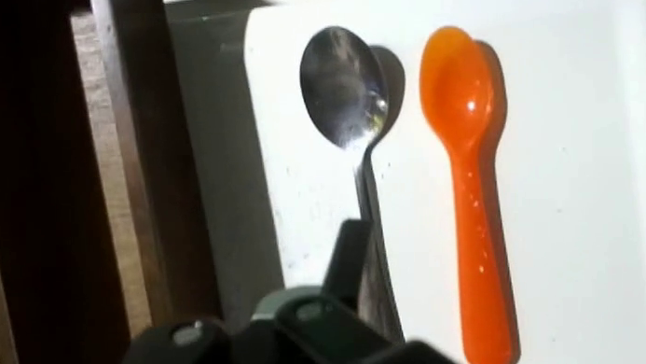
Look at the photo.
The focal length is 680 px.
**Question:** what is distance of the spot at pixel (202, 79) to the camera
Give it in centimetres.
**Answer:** Roughly 33.9 cm from the viewpoint.

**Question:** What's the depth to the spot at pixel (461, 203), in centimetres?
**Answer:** Maybe 30.8 cm.

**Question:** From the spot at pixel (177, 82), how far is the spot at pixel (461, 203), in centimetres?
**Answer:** Close to 14.6 cm.

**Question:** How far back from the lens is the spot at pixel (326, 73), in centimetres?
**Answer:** Depth: 30.8 cm.

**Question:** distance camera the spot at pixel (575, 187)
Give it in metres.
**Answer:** It's about 0.303 m away.

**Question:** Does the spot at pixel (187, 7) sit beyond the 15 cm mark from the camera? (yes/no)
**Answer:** yes

